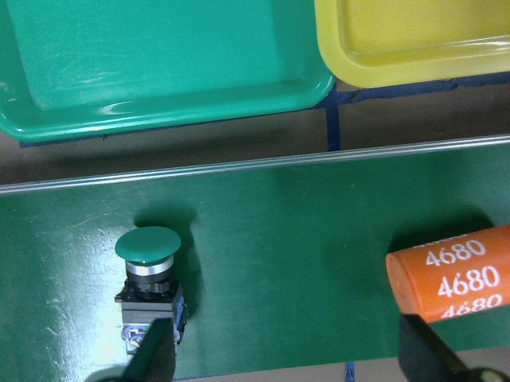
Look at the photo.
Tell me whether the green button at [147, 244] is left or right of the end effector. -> Left
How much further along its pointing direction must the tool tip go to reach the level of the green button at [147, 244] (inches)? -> 2.7 inches
